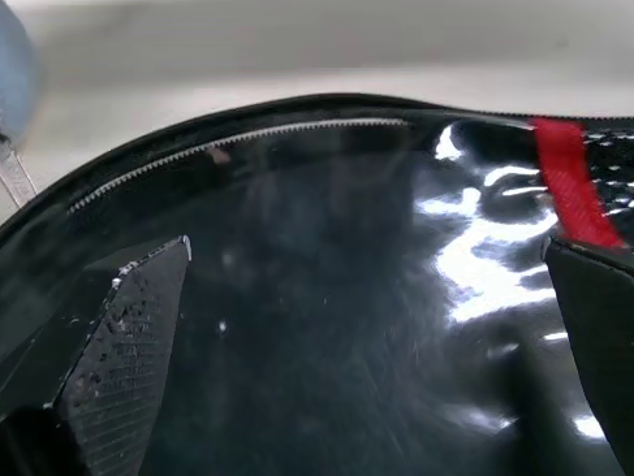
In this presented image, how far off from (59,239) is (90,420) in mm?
82

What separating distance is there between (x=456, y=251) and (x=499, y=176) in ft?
0.078

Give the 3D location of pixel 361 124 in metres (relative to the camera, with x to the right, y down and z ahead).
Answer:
(0.011, -0.029, 0.131)

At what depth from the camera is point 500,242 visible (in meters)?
0.120

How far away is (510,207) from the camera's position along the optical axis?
4.89 inches

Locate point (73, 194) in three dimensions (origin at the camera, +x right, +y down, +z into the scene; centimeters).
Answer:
(-6.3, -1.1, 13.3)

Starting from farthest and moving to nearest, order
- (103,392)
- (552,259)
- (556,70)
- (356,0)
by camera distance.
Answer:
(356,0) > (556,70) > (552,259) > (103,392)

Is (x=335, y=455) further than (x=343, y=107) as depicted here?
No

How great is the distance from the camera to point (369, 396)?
102 millimetres

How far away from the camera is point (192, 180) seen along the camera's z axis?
5.28 inches

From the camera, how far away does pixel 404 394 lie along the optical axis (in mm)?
102

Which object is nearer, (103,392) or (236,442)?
(103,392)

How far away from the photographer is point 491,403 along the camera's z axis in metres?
0.101

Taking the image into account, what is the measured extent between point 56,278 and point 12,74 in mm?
85

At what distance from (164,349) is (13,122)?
0.127m

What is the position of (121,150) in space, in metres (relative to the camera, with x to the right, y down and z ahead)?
(-0.052, -0.023, 0.136)

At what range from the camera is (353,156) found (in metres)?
0.131

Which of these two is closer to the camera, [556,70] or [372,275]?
[372,275]

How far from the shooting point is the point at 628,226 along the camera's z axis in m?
0.119

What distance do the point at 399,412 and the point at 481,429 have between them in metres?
0.016

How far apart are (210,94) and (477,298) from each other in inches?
4.65

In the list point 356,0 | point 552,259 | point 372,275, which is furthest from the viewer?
point 356,0

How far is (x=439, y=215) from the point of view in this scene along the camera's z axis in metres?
0.124
